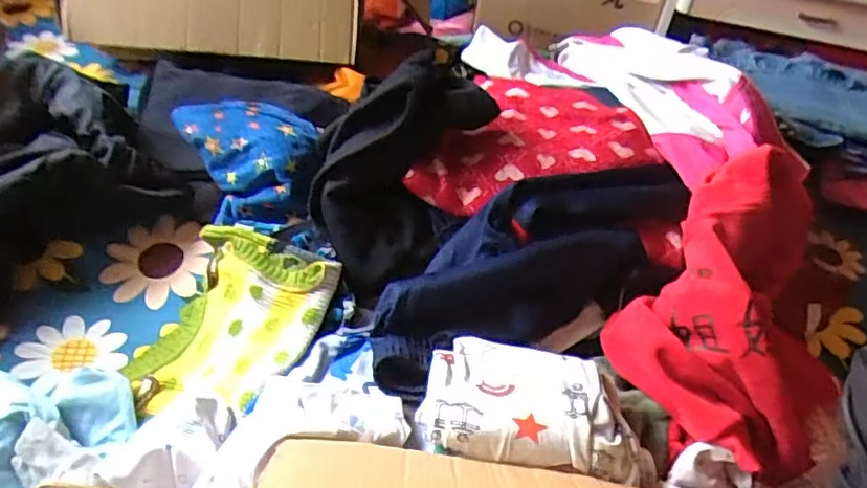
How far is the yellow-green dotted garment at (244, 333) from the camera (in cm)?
76.6
